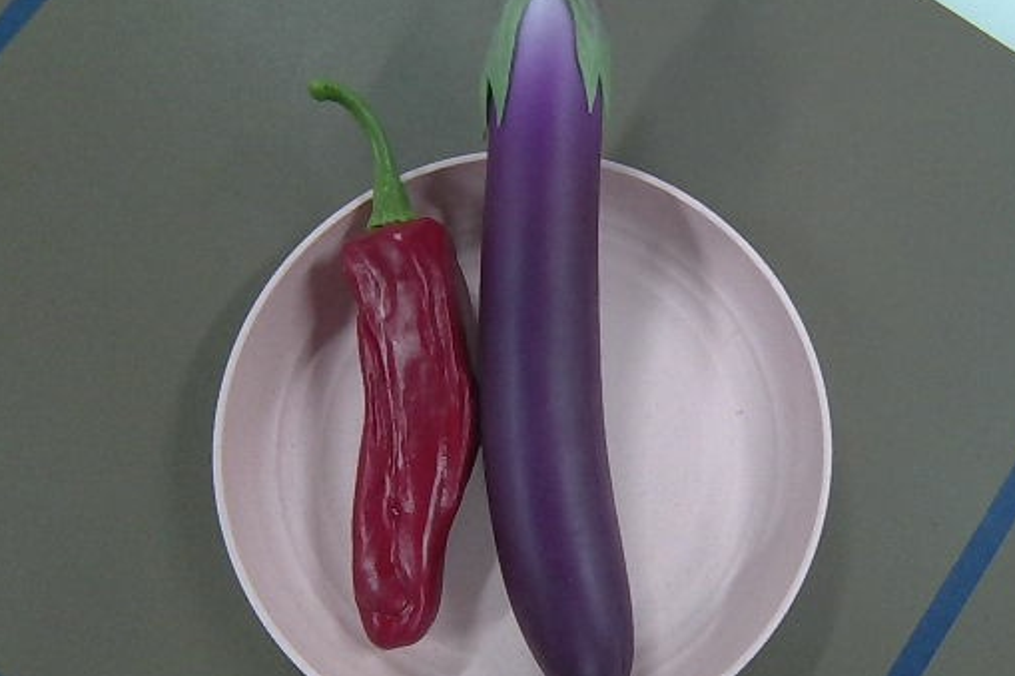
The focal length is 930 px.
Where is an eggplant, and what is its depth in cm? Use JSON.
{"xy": [543, 449], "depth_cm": 27.8}
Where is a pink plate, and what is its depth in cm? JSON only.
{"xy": [716, 413], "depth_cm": 32.2}
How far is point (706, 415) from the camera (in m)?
0.32
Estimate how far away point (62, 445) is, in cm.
32.0
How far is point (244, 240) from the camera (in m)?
0.33
